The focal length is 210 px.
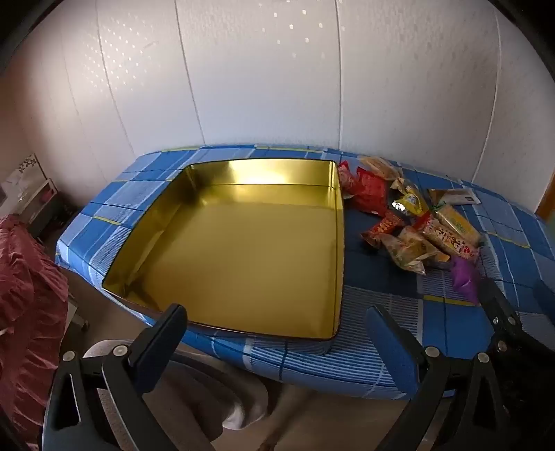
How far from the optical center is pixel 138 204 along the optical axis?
40.7 centimetres

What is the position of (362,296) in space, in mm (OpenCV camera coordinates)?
(103, 67, 230)

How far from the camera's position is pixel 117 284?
22.7cm

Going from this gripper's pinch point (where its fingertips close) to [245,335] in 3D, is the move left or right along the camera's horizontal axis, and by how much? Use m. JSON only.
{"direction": "left", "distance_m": 0.026}

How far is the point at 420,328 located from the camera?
0.190 metres

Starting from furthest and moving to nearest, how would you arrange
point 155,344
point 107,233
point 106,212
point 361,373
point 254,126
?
1. point 254,126
2. point 106,212
3. point 107,233
4. point 361,373
5. point 155,344

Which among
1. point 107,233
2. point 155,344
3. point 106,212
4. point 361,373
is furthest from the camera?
point 106,212

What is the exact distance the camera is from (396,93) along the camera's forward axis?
1.098 ft

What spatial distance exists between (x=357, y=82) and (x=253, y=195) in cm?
35.2

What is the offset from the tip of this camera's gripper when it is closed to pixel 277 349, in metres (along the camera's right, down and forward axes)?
(0.002, 0.078, 0.066)

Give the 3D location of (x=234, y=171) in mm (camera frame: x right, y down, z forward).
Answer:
(-76, -127, 380)

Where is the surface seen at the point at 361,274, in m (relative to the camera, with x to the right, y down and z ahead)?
(0.109, 0.044, 0.250)

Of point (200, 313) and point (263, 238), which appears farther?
point (263, 238)

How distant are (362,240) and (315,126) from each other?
0.337 metres

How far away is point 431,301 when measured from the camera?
20.9 cm

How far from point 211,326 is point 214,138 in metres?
0.570

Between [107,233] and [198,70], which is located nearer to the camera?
[107,233]

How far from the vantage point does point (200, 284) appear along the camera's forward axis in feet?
0.842

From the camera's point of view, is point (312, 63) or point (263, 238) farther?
point (312, 63)

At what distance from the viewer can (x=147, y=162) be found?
0.572m

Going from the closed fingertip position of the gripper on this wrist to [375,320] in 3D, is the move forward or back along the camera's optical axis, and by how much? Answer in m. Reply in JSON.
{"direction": "back", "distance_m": 0.040}

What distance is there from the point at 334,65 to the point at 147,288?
558 millimetres

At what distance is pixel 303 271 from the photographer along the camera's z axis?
257mm

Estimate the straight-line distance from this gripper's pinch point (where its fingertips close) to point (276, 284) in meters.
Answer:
0.120

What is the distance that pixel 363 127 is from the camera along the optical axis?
42.9 cm

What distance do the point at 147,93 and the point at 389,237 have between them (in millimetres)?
781

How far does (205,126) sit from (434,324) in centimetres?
69.6
